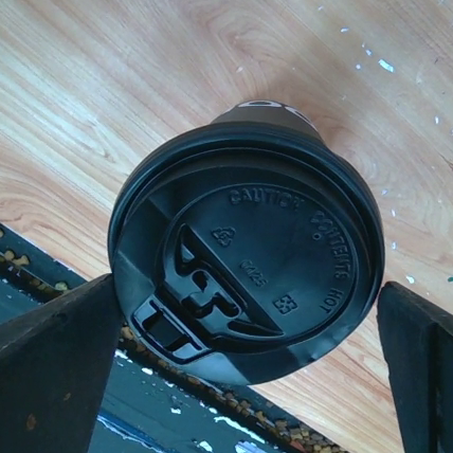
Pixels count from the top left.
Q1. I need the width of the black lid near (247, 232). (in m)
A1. 0.081m, roughly.

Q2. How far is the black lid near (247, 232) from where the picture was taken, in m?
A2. Looks like 0.128m.

